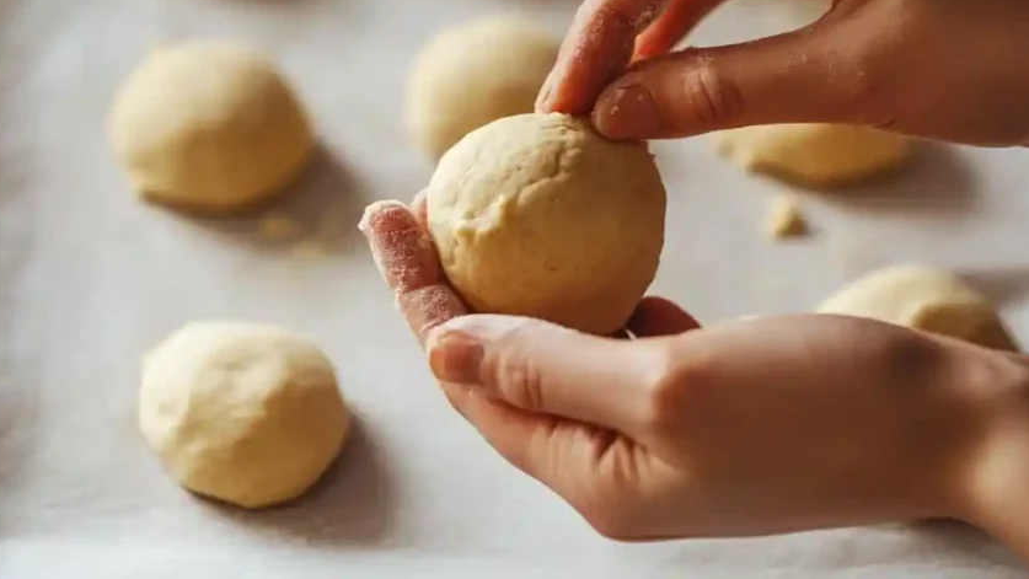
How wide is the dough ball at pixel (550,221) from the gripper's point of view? To fit around the dough ball at pixel (550,221), the fingers should spread 5.0cm.
